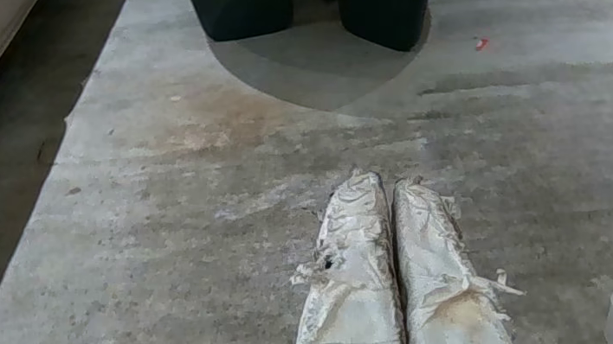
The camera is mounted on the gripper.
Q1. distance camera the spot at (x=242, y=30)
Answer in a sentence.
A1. The distance between the camera and the spot at (x=242, y=30) comes out to 1527 millimeters.

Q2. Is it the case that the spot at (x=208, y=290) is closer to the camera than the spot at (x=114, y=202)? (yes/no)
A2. yes

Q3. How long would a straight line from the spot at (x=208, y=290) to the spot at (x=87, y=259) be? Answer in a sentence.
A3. The 3D distance between the spot at (x=208, y=290) and the spot at (x=87, y=259) comes to 236 millimeters.

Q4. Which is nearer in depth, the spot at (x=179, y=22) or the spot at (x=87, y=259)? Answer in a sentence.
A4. In this photo, of the spot at (x=179, y=22) and the spot at (x=87, y=259), the one closer to the camera is the spot at (x=87, y=259).

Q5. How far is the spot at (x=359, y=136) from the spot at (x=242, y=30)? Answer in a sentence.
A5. The Euclidean distance from the spot at (x=359, y=136) to the spot at (x=242, y=30) measures 553 millimeters.

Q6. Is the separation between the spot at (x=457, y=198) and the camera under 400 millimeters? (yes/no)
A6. no

